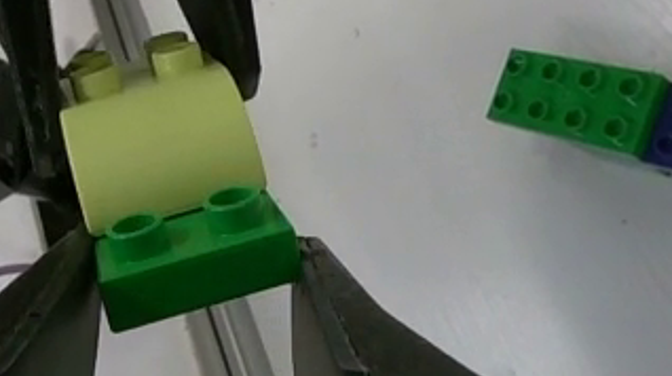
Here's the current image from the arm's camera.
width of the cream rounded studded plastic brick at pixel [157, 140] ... 3.2cm
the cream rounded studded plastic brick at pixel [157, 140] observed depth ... 14.3cm
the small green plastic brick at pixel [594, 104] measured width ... 3.0cm
